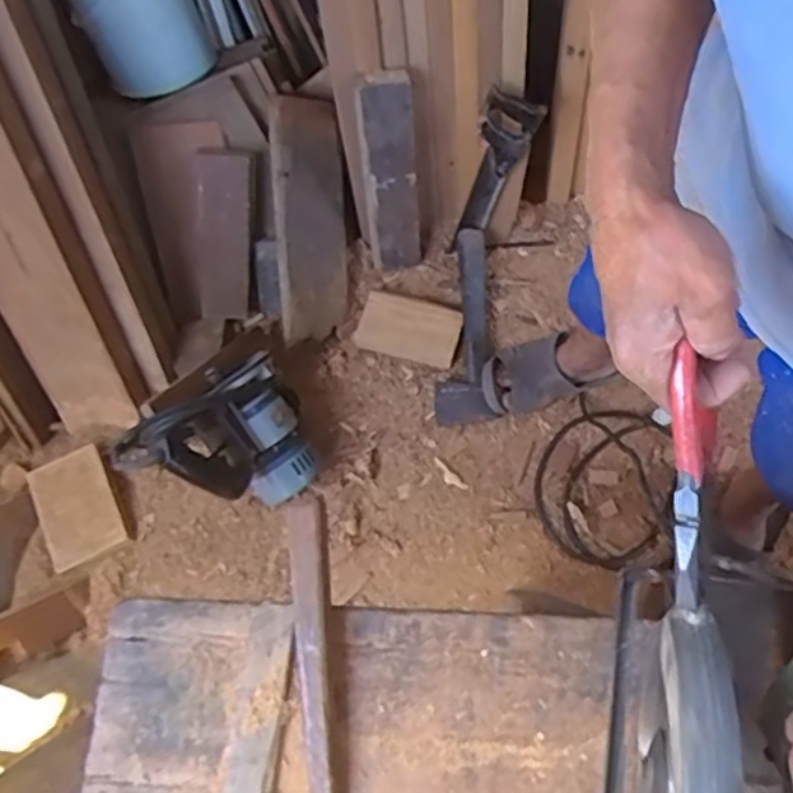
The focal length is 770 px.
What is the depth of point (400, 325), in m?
1.323
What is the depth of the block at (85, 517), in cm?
115.0
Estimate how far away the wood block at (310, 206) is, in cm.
128.1
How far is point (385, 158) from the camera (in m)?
1.238
